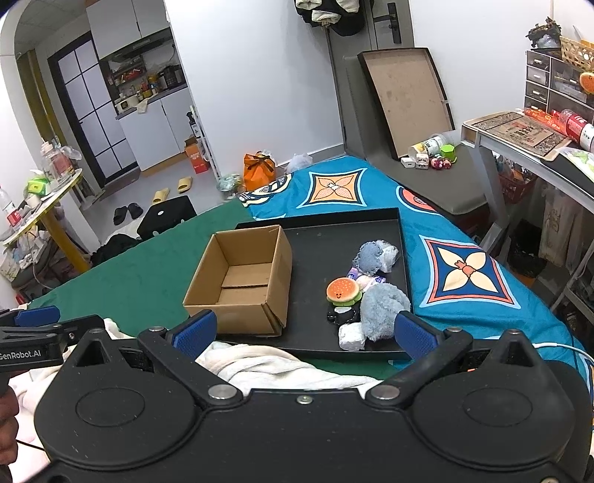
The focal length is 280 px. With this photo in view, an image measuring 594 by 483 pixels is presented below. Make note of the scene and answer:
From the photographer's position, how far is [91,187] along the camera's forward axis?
8.492ft

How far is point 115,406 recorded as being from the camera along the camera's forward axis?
4.2 centimetres

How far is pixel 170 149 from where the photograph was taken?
2.497 metres

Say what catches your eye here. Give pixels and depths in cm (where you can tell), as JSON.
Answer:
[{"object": "black tray", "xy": [333, 238], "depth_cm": 62.9}, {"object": "grey-blue fluffy ball", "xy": [382, 308], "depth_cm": 38.4}, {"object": "desk", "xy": [545, 167]}, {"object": "empty cardboard box", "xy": [241, 282], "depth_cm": 57.0}, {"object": "burger-shaped plush", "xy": [343, 291], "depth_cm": 46.0}]

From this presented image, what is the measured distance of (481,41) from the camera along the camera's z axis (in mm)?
599

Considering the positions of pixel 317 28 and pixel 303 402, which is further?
pixel 317 28

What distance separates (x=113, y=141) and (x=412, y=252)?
3.418m

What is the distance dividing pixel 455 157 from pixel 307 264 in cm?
68.5

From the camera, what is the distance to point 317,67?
60.24 inches

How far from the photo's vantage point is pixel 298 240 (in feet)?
2.137

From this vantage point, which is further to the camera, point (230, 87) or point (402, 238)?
point (230, 87)

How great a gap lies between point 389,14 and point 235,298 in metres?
1.296

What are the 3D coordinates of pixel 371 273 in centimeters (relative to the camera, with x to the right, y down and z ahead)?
(12.1, 5.1, 49.0)

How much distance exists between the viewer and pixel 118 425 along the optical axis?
3.7 cm

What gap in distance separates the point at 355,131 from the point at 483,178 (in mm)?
1349

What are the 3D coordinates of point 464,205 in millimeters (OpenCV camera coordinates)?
(427, -108, 650)

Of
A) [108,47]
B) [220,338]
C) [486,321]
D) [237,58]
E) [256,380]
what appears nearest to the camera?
[256,380]

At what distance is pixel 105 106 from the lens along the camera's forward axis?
2246 millimetres
